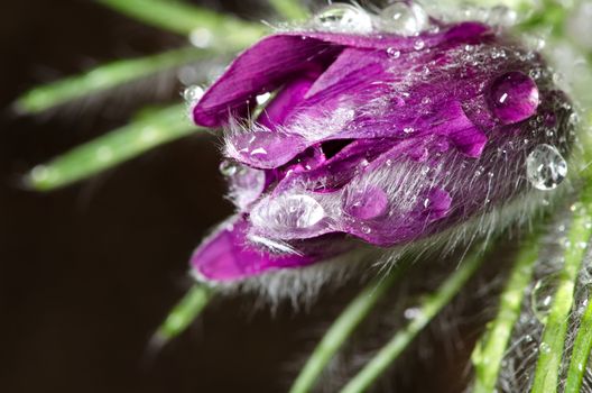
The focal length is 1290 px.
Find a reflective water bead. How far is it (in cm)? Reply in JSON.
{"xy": [343, 19], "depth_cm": 11.7}
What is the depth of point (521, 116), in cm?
11.3
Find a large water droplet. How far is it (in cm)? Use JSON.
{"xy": [287, 215], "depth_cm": 10.5}
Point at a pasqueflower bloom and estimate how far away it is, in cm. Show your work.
Location: (377, 138)
Edges: (225, 172), (562, 94)
Size in the image = sqrt((562 - 225)**2 + (172 - 94)**2) = 346 px
Actual size ~ 3.0 cm
Distance = focal length * actual size / size in the image = 1290 * 3.0 / 346 = 11.2 cm
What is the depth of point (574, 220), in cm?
12.1
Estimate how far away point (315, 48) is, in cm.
11.2
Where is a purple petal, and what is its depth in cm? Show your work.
Location: (250, 256)
Edges: (192, 256), (349, 247)
Size in the image = sqrt((349 - 192)**2 + (256 - 247)**2) = 157 px
Actual size ~ 1.5 cm
Distance = focal length * actual size / size in the image = 1290 * 1.5 / 157 = 12.3 cm
